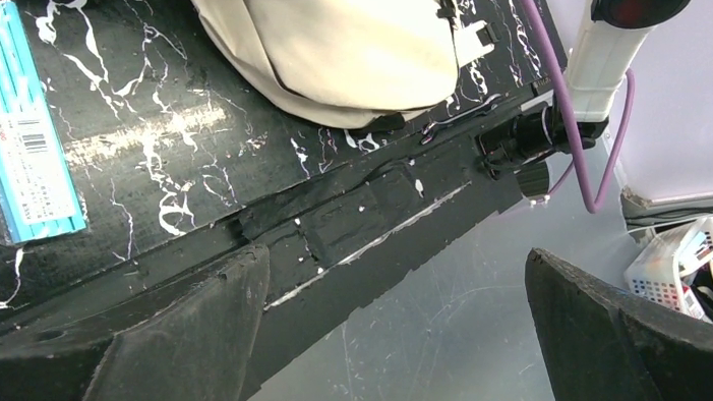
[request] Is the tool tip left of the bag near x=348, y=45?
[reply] No
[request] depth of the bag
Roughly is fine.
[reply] 0.44 m
